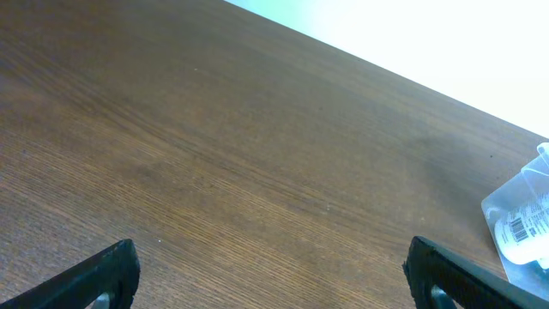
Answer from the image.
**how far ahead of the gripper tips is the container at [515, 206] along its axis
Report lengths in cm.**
The forward distance from the fingertips along the gripper's axis to the container at [515, 206] is 18.3 cm.

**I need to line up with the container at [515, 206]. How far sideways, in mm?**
The lateral move that lines the hand up with the container at [515, 206] is 272 mm right.

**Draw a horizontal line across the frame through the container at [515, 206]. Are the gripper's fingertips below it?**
Yes.

